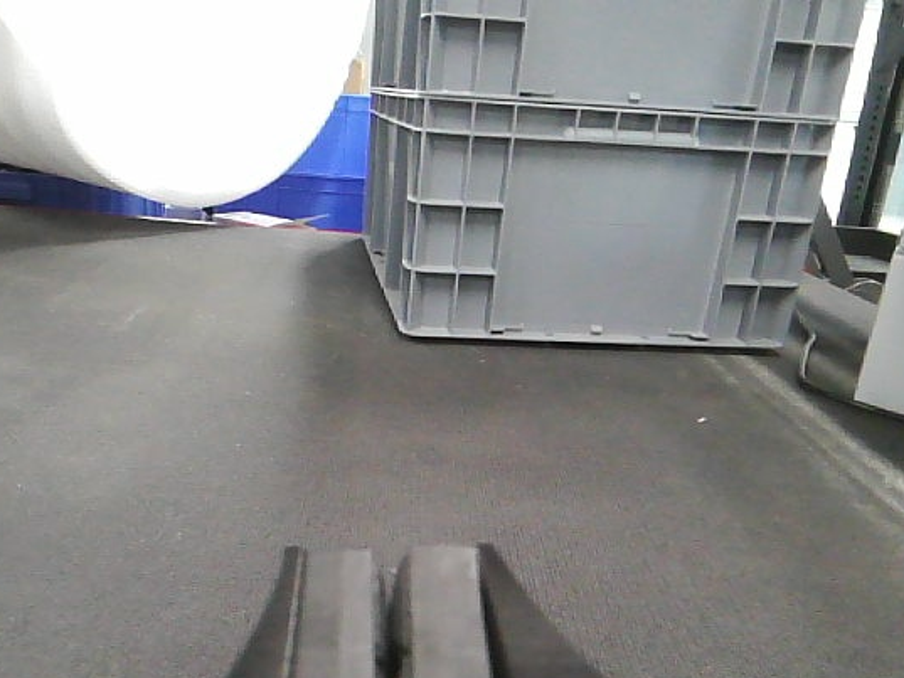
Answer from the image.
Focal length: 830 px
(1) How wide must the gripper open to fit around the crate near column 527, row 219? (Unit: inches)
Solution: Width-wise, the crate near column 527, row 219 comes in at 8.9 inches.
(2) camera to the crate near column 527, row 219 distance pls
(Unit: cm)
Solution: The estimated depth of the crate near column 527, row 219 from the camera is 81.5 centimeters.
